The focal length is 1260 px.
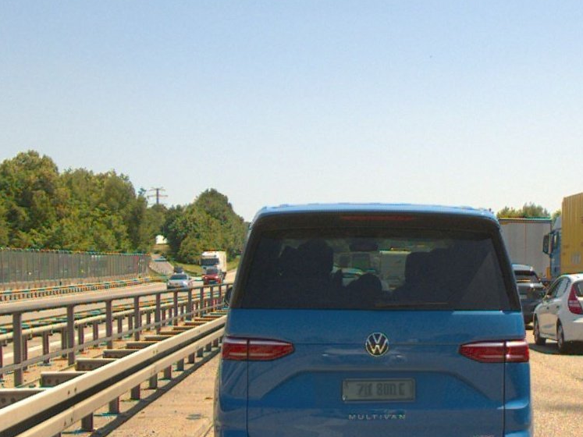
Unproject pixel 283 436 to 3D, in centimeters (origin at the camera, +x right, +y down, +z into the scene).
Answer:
(-4, 116, 701)

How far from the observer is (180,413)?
12701 mm

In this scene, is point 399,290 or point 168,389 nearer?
point 399,290

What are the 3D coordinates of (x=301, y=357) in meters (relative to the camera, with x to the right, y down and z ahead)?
(0.06, 0.74, 7.00)

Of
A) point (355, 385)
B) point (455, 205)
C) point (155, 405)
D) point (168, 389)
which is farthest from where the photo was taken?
point (168, 389)

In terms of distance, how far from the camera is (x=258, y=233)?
7.21 m

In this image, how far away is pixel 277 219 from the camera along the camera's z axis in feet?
23.5

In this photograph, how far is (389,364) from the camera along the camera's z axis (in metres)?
6.97

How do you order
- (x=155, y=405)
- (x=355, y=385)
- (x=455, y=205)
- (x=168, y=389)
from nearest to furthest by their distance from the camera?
(x=355, y=385) < (x=455, y=205) < (x=155, y=405) < (x=168, y=389)

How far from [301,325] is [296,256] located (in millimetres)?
1370

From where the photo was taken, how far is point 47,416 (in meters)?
7.80

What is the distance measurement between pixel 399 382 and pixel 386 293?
0.53 metres

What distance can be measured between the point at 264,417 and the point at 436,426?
37.6 inches

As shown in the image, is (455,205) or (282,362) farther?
(455,205)

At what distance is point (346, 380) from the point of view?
23.0 feet

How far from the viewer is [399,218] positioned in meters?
7.03

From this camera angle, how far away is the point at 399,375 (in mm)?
7010

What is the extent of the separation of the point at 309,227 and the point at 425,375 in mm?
1030

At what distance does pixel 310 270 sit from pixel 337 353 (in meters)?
0.47

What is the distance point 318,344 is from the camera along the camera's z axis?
22.9 ft

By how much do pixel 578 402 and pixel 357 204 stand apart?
799cm

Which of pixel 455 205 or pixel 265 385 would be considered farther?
pixel 455 205

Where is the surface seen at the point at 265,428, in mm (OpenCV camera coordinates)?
(-141, 1111, 7000)
